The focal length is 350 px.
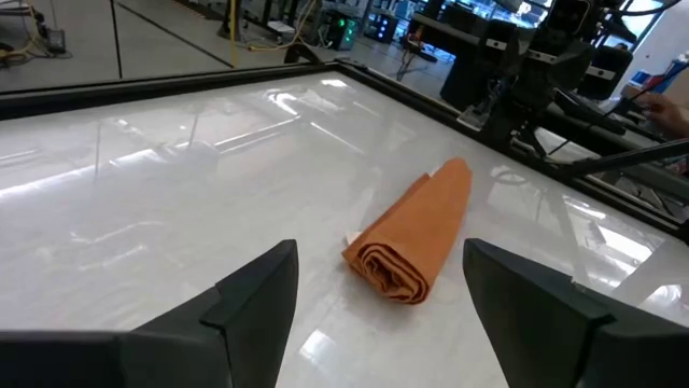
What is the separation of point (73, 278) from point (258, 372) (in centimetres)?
17.4

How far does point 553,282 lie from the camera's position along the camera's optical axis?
74 millimetres

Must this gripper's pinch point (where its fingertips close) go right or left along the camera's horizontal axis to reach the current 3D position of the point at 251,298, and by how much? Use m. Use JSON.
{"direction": "left", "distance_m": 0.029}

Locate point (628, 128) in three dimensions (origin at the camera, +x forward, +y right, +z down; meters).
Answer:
(0.853, 0.695, -0.169)

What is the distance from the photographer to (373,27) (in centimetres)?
360.1

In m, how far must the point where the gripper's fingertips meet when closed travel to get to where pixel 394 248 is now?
0.14

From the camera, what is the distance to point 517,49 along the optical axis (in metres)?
0.47

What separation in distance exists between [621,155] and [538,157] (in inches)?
4.71

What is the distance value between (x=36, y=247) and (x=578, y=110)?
966 millimetres

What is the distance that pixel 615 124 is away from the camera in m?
0.79

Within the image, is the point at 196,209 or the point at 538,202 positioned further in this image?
the point at 538,202

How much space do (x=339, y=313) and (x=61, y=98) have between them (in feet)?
1.06

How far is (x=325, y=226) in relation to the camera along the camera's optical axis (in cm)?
30.0

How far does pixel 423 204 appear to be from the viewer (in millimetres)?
332

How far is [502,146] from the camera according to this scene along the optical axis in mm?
627

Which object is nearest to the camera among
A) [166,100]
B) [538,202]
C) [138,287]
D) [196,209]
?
[138,287]

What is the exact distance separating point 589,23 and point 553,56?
0.06 meters

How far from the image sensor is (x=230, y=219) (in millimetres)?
269

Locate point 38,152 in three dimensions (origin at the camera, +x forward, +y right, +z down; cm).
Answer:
(25.9, -23.2, -3.4)

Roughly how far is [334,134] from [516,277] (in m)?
0.40

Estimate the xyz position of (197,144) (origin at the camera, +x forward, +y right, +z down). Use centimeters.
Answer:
(33.6, -14.5, -5.1)

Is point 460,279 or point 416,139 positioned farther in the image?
point 416,139

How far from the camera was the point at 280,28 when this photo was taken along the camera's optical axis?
123.24 inches

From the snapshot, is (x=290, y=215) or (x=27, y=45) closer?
(x=290, y=215)

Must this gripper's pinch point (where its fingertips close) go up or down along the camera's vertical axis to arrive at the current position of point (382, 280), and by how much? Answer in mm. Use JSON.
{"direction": "down", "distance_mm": 39}

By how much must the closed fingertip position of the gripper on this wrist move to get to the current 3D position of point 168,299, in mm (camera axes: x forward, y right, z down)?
(90, -113, 39)

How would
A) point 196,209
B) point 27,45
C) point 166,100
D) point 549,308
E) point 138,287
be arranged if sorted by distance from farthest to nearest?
point 27,45 > point 166,100 > point 196,209 > point 138,287 > point 549,308
